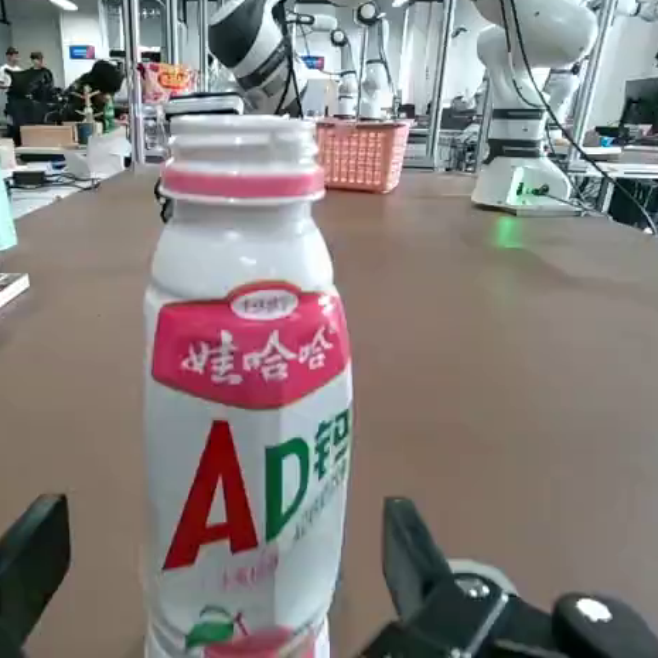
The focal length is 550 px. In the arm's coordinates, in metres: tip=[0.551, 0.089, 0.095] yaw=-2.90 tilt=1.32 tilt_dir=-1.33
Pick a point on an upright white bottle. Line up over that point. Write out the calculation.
Upright white bottle: at (249, 405)
Where the gripper would land: (229, 504)
Offset right in the picture ≈ 0.005 m
Offset up in the picture ≈ -0.012 m, after correcting for the viewing angle (in raw pixels, the point is above the landing spot)
Picture right, in the arm's axes = (cos(yaw), sin(yaw)) = (cos(-2.90), sin(-2.90)) = (-0.971, -0.239)
Picture up, in the arm's axes = (-sin(yaw), cos(yaw)) = (0.239, -0.971)
Move = offset right · picture right + offset up · picture up = 0.005 · (-0.971, -0.239) + (-0.012) · (0.239, -0.971) = (-0.008, 0.010) m
Target = tip + move = (0.551, 0.089) + (-0.008, 0.010) = (0.543, 0.099) m
Length of the move = √((-0.008)² + 0.010²) = 0.013 m
Lined up to begin with (within 0.02 m)? 0.013 < 0.02, so yes
